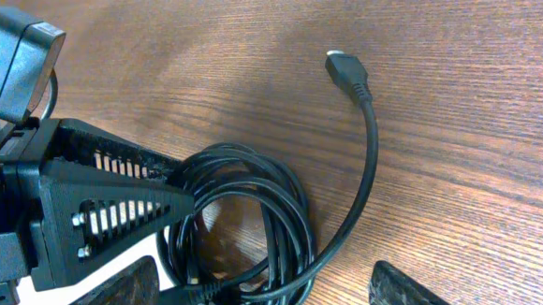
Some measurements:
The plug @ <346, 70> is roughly 0.8 inches across.
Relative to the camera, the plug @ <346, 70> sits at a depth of 7.8 inches.
